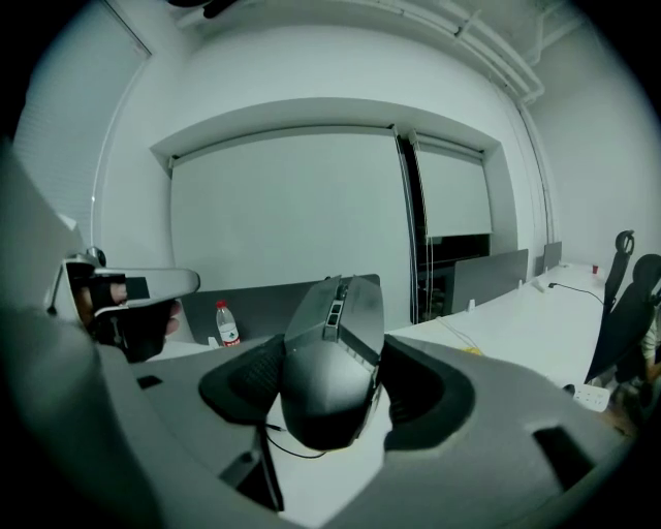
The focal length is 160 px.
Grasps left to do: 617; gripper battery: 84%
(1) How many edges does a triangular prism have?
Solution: A triangular prism has nine edges.
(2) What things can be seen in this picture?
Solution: There is a computer mouse between two dark gripper fingers, a plastic bottle, white desks with grey dividers, window blinds, black office chairs, a power strip and pipes near the ceiling.
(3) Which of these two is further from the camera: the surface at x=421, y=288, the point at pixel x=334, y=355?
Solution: the surface at x=421, y=288
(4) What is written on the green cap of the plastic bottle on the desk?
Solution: The bottle's cap is red, not green, and no writing can be made out on it.
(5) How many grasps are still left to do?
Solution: 617 grasps
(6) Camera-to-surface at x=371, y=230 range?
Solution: 28 inches
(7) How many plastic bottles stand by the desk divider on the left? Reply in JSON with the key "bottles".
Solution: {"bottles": 1}
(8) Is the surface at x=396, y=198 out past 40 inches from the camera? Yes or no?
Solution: no
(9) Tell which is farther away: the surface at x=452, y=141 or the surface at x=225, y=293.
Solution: the surface at x=452, y=141
